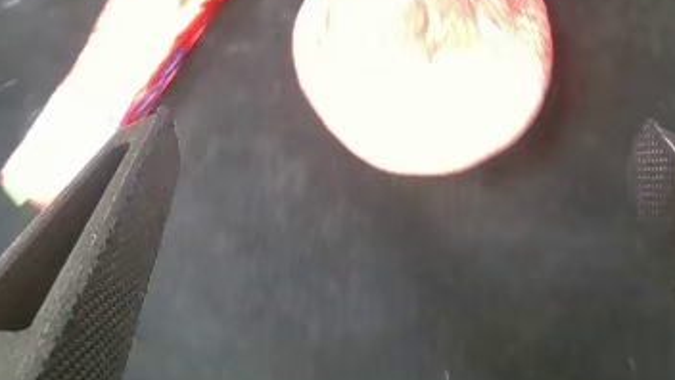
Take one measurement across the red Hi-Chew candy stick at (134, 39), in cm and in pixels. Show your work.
Physical size ~ 2.8 cm
Edge pixels: (99, 19), (179, 65)
Apparent size = sqrt((179 - 99)**2 + (65 - 19)**2) = 92 px
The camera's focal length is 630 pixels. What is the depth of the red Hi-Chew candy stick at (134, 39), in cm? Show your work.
Depth = focal length * physical size / apparent size = 630 * 2.8 / 92 = 19.2 cm
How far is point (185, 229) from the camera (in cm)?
23.6
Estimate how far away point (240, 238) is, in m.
0.23
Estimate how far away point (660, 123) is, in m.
0.20
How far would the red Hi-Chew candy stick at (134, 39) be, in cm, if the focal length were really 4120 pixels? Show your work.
Depth = focal length * physical size / apparent size = 4120 * 2.8 / 92 = 125.4 cm
